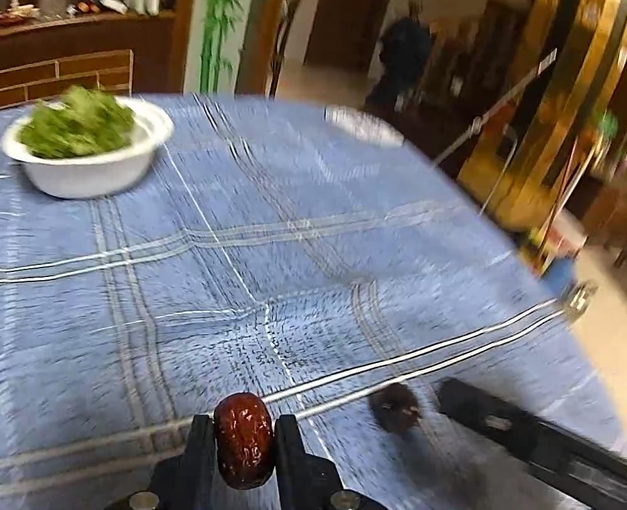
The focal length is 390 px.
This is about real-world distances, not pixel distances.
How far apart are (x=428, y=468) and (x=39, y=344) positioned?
23.3cm

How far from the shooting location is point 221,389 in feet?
0.623

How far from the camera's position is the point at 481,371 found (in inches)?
10.27

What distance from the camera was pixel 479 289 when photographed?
33.2 cm

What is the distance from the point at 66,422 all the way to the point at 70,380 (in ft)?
0.078

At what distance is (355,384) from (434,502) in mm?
85

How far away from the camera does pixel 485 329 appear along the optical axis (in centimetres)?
29.7

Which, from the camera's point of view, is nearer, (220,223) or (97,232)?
(97,232)

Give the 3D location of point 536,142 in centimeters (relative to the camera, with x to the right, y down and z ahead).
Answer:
(116.8, -62.6, 171.3)

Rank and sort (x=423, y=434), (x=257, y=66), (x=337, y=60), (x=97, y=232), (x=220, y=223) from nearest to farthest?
(x=423, y=434) → (x=97, y=232) → (x=220, y=223) → (x=257, y=66) → (x=337, y=60)

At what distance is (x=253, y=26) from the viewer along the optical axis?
41.08 inches

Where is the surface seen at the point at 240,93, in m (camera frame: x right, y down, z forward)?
(-0.219, -0.549, 1.202)

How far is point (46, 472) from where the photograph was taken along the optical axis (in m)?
0.122

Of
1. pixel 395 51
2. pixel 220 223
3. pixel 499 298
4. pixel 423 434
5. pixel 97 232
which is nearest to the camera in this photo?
pixel 423 434

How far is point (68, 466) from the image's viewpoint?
5.09 inches

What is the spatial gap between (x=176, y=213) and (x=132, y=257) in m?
0.062

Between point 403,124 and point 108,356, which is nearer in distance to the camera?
point 108,356

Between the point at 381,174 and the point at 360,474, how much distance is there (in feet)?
1.136

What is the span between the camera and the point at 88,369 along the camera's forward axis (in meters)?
0.170

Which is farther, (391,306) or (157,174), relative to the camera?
(157,174)

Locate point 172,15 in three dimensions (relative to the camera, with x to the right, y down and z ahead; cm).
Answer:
(-32.5, -65.0, 82.7)

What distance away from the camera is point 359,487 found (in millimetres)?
170

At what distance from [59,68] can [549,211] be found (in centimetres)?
233.6
